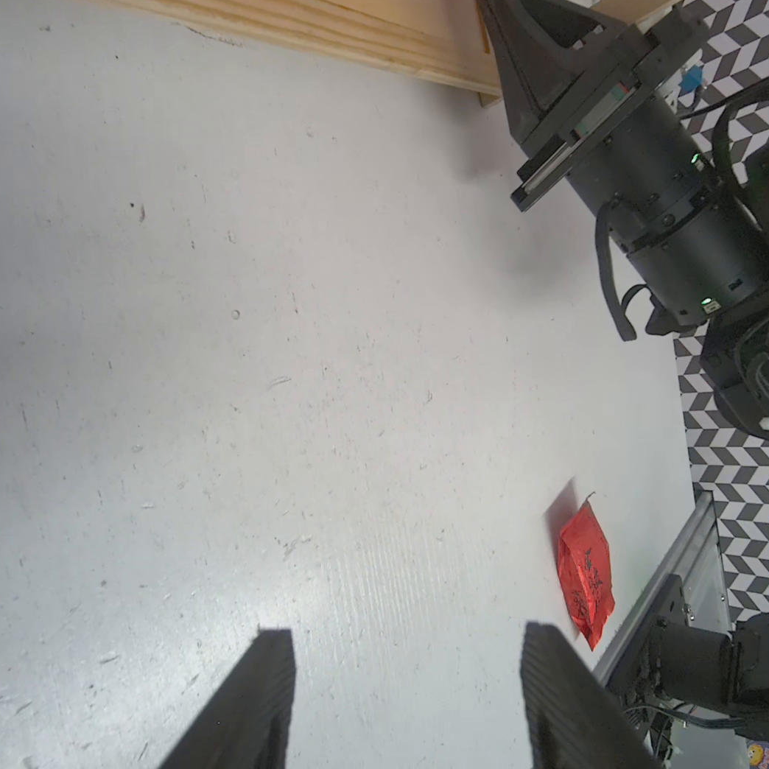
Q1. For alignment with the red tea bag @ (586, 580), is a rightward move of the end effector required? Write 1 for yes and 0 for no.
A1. 1

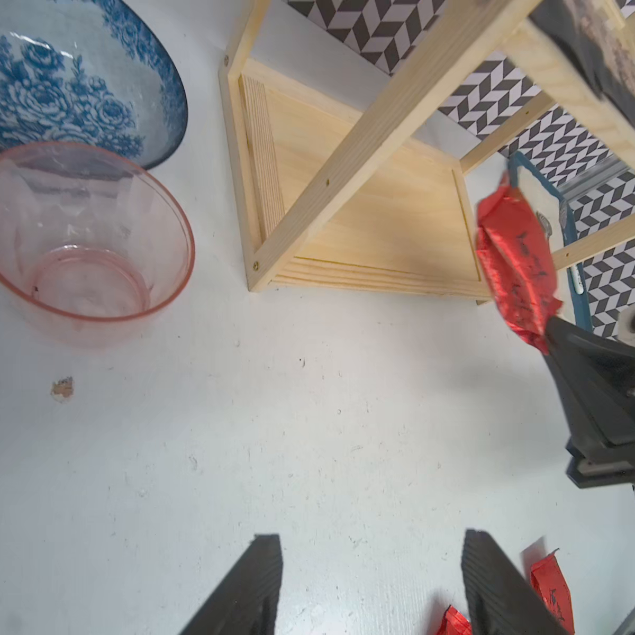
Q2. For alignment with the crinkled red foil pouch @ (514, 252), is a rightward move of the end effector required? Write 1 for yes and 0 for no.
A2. 1

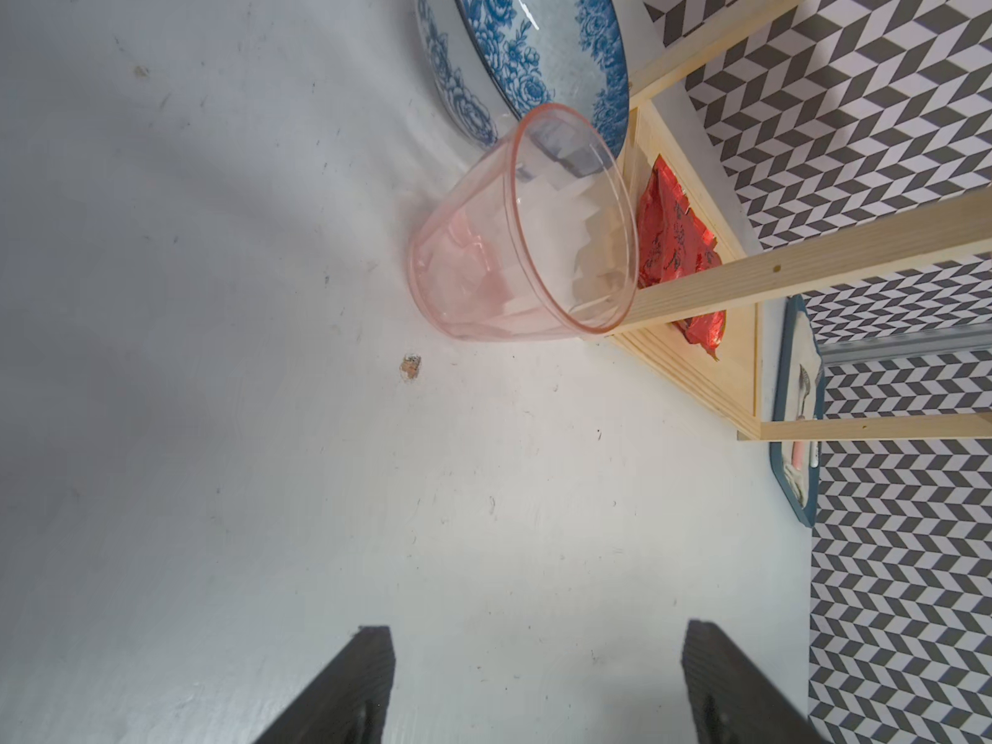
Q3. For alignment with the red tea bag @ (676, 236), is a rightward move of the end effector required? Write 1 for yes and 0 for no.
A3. 1

